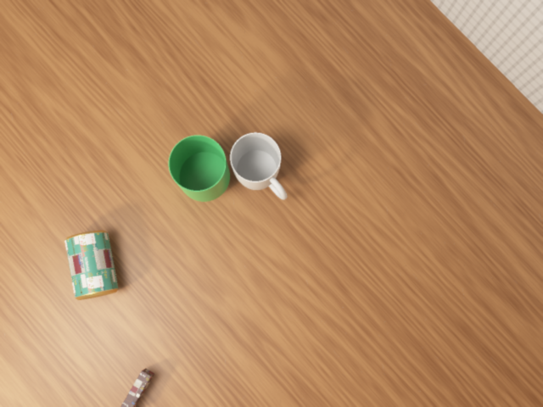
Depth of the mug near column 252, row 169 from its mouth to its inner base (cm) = 10.9 centimetres
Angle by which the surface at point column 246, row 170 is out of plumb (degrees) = 90 degrees
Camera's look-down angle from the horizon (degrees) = 82 degrees
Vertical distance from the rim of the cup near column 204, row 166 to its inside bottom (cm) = 12.3 centimetres
